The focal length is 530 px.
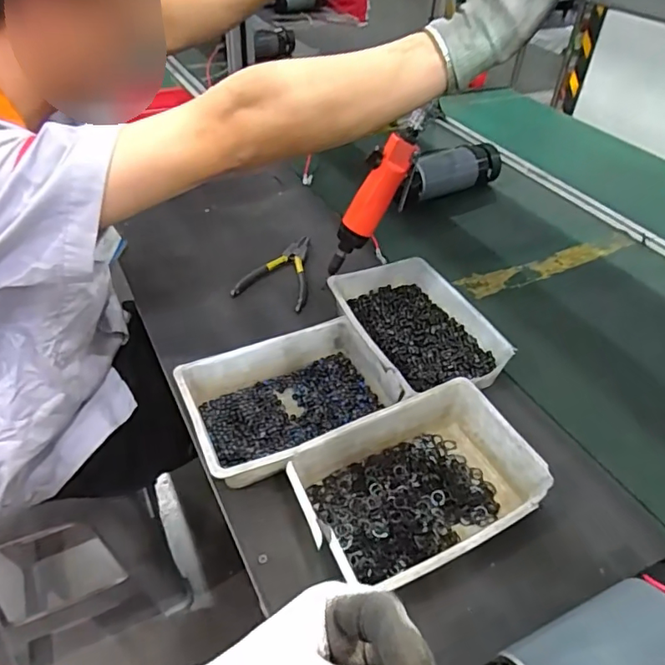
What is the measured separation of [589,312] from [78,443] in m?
0.718

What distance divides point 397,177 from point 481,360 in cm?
23.7

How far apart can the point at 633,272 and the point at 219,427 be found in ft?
2.187

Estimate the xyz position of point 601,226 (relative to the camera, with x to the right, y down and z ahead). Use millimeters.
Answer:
(457, -180, 909)

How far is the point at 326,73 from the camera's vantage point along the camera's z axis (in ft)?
1.494

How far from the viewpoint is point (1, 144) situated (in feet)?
1.418

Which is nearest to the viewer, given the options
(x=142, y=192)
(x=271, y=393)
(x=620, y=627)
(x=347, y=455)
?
(x=620, y=627)

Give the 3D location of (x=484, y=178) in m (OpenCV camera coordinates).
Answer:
(0.281, -0.284, 0.982)

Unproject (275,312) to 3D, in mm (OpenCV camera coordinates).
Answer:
(-75, -27, 701)

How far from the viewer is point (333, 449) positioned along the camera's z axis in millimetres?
494

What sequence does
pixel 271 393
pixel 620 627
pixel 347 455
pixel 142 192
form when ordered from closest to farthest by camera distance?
pixel 620 627, pixel 142 192, pixel 347 455, pixel 271 393

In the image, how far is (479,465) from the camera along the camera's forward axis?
1.722 ft

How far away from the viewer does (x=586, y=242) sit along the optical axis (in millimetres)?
870

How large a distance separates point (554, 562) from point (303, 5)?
212.9 cm

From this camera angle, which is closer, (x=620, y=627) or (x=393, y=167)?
(x=620, y=627)

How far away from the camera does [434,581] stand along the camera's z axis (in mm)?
445

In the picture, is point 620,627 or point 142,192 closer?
point 620,627

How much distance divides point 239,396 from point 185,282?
0.685 ft

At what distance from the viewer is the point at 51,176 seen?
0.432 metres

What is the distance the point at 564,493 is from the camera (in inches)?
20.19

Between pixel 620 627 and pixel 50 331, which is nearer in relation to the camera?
pixel 620 627

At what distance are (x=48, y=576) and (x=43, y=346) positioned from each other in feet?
2.794

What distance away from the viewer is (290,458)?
1.537 feet
